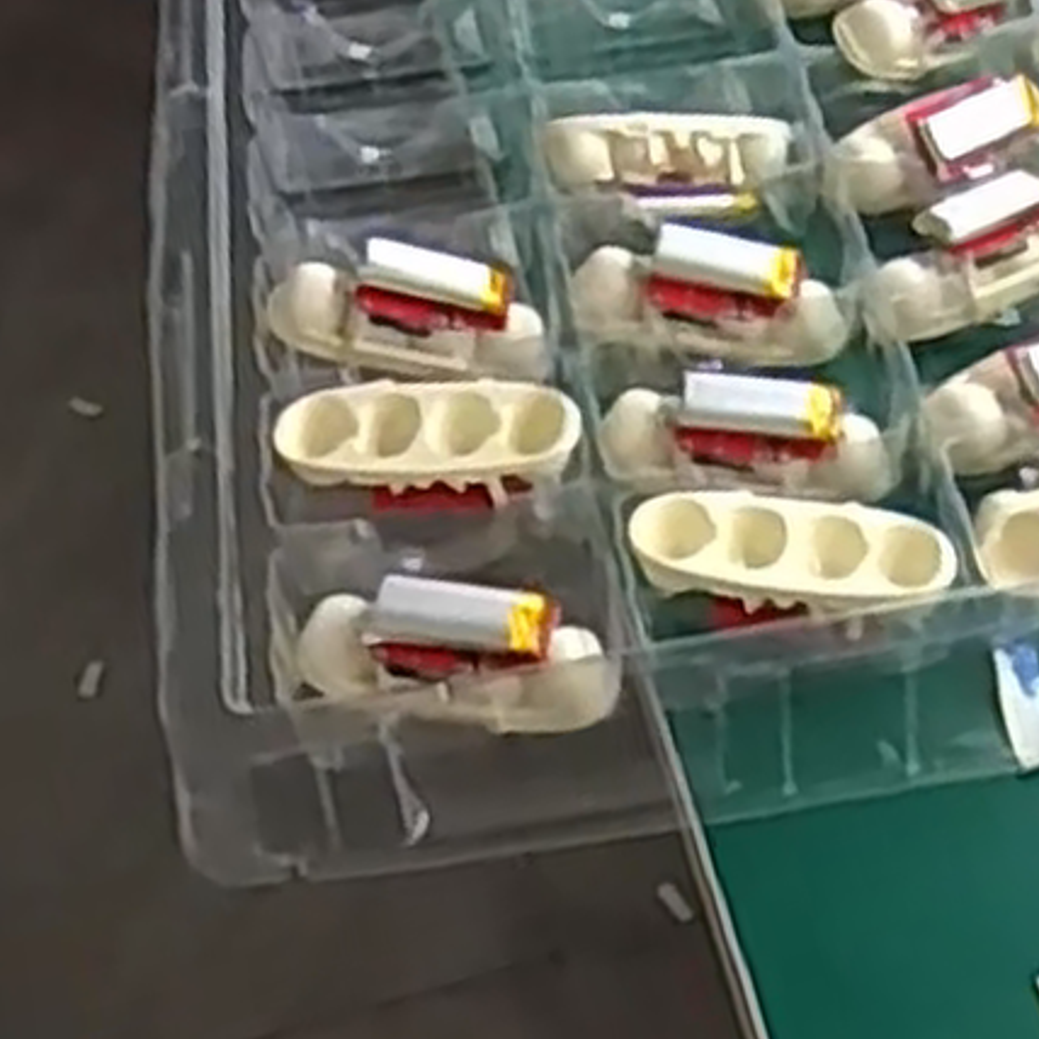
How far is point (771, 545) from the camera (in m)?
0.375
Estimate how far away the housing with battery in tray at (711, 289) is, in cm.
43.8
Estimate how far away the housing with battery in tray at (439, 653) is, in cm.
37.2
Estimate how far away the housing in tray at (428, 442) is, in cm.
40.7
